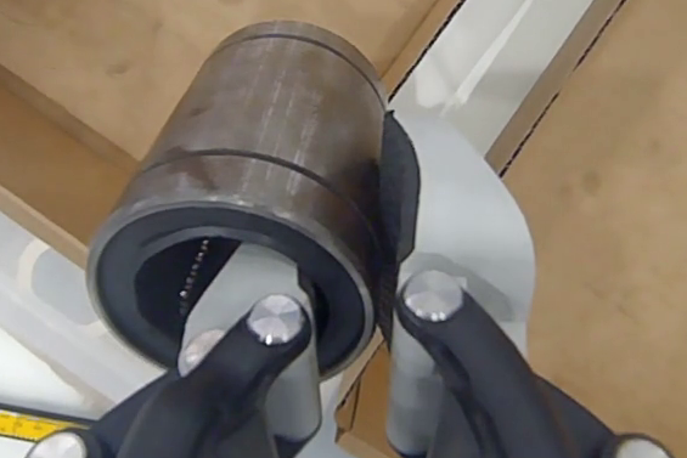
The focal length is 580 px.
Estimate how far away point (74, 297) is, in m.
0.250
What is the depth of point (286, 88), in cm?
11.8
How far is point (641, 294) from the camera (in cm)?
23.9
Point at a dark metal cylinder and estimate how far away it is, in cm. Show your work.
Pixel: (268, 152)
Opposite edges: (127, 186), (377, 202)
Size in the image = √((377 - 127)² + (202 - 186)²) = 251 px
Actual size ≈ 4.5 cm
Distance from the camera = focal length × actual size / size in the image = 580 × 4.5 / 251 = 10.4 cm
